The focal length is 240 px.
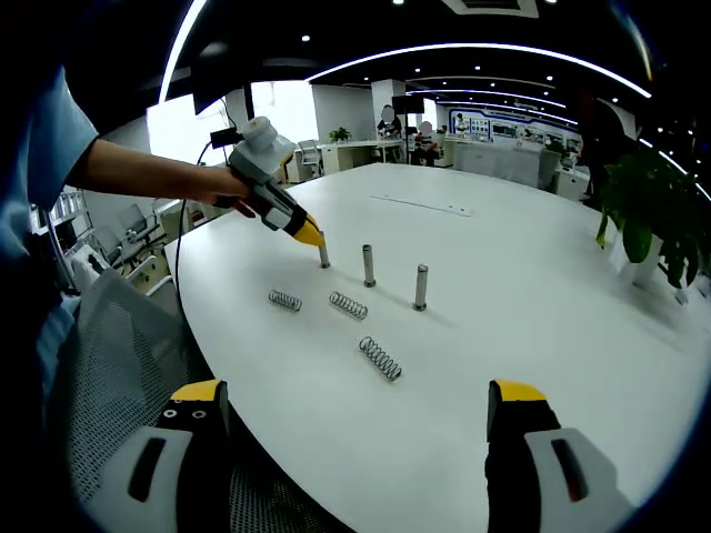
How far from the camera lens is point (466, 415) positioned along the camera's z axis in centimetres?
15.7

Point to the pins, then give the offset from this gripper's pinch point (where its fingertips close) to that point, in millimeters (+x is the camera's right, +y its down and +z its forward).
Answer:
[367, 265], offset (5, -74, 178)

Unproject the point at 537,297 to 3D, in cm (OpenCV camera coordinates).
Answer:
(24.9, 3.1, 26.0)

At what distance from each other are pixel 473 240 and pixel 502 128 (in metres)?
6.817

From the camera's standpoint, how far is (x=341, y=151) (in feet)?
11.722

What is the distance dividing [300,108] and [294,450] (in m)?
5.672

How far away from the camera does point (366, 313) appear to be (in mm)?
273

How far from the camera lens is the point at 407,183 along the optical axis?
0.794 meters

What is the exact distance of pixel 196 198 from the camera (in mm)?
236

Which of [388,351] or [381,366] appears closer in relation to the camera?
[381,366]

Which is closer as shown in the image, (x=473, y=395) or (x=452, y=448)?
(x=452, y=448)

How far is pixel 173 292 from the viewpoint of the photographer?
353mm

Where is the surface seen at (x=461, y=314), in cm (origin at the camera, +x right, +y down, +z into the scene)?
(12.1, 4.7, 25.7)

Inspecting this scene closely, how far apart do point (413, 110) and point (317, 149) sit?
6.149 ft

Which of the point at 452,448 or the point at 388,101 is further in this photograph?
the point at 388,101

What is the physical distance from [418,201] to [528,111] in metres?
7.074

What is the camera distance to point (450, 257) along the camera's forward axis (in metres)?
0.364

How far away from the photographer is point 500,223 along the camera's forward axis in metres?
0.464
